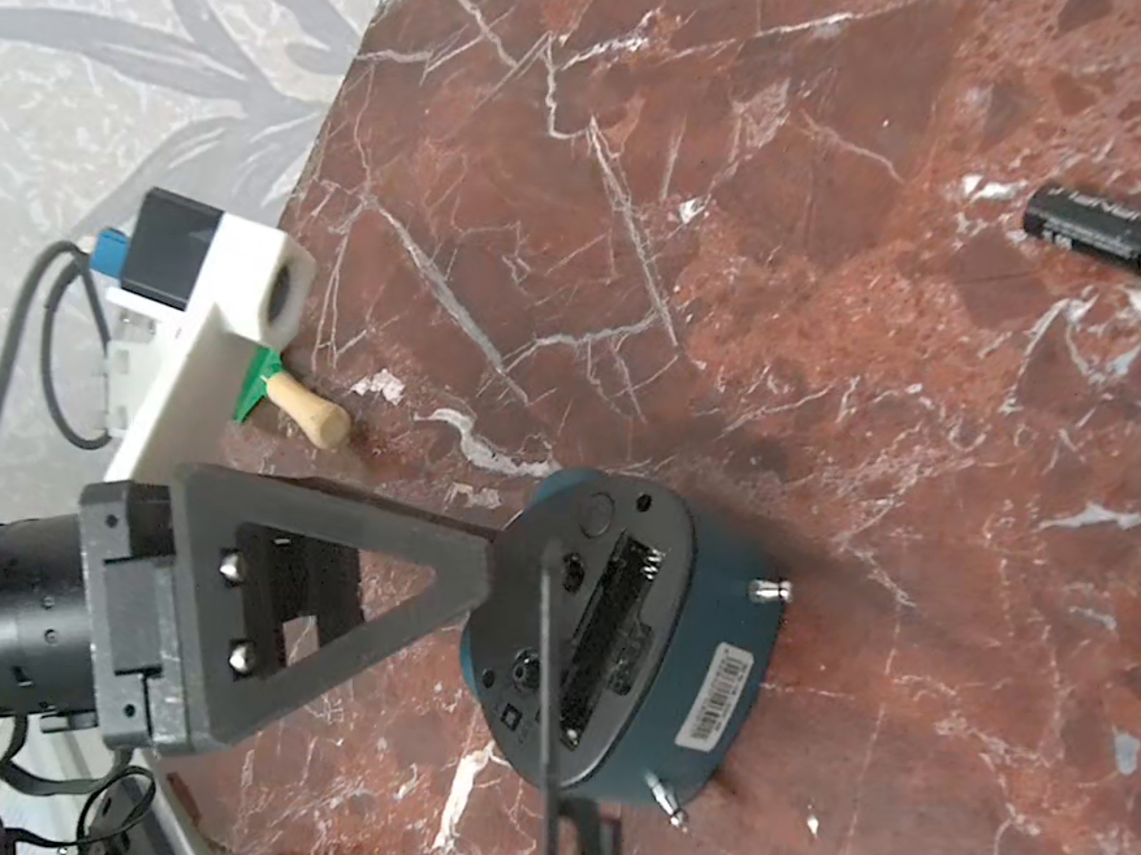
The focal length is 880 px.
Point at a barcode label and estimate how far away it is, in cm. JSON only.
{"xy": [730, 666], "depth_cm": 25.0}
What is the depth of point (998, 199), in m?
0.26
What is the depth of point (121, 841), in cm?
47.5
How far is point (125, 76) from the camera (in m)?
0.60
